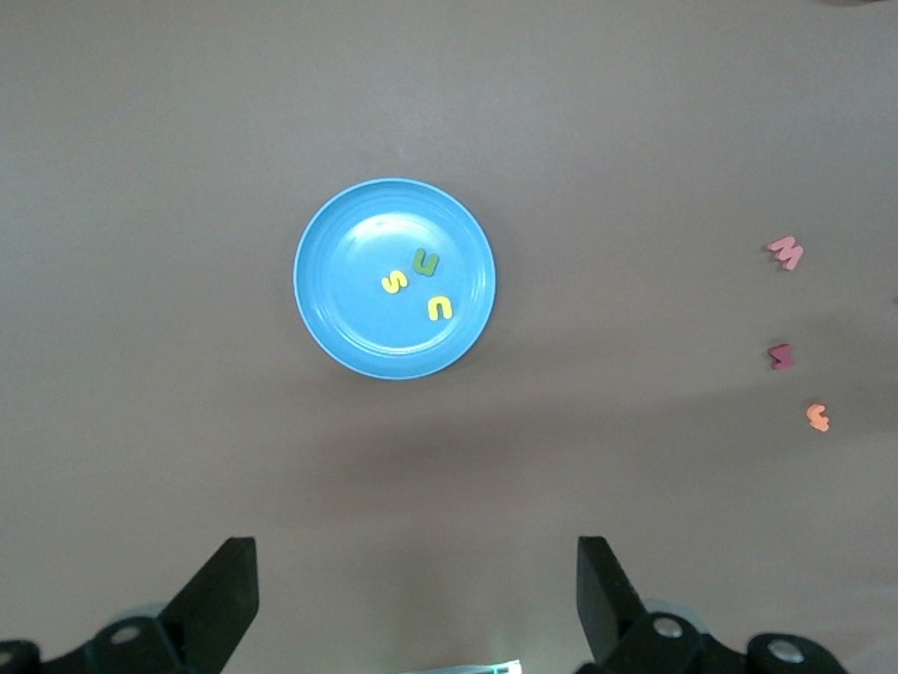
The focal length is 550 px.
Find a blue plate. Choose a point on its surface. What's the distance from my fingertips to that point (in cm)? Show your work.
Where the fingertips would meet: at (419, 549), depth ≈ 16.4 cm
Blue plate: at (351, 309), depth ≈ 55.3 cm
Forward = object depth - fingertip depth = 55.3 - 16.4 = 38.9 cm
Right of the fingertips ≈ -9.3 cm
Down from the fingertips ≈ -9.6 cm
Total distance = √(forward² + right² + down²) = √(38.9² + (-9.3)² + (-9.6)²) = 41.1 cm
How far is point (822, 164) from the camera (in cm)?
54.4
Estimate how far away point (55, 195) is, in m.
0.53
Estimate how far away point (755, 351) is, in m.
0.58
